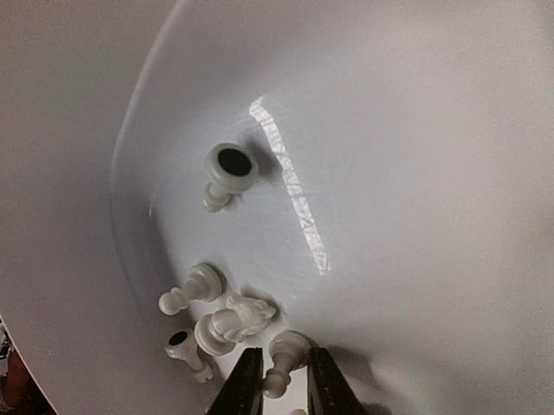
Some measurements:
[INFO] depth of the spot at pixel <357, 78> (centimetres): 6.5
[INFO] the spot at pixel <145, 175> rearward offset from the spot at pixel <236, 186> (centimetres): 2.8
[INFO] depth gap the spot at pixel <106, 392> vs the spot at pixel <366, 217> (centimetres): 2.7
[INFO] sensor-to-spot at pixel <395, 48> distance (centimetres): 5.8
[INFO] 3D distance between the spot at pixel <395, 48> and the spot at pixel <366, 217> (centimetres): 4.2
